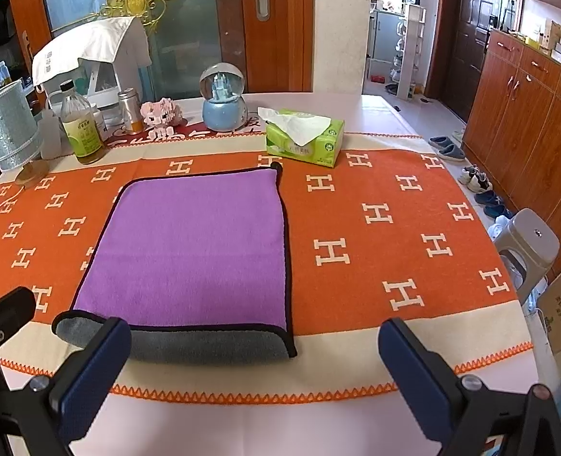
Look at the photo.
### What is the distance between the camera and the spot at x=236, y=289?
The camera is 359 millimeters from the spot at x=236, y=289.

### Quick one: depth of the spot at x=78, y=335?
Estimated at 274 millimeters.

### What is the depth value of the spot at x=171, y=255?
391 millimeters, roughly.

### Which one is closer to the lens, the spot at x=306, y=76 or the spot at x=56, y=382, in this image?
The spot at x=56, y=382.

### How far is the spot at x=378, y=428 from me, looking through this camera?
Approximately 246 millimeters.

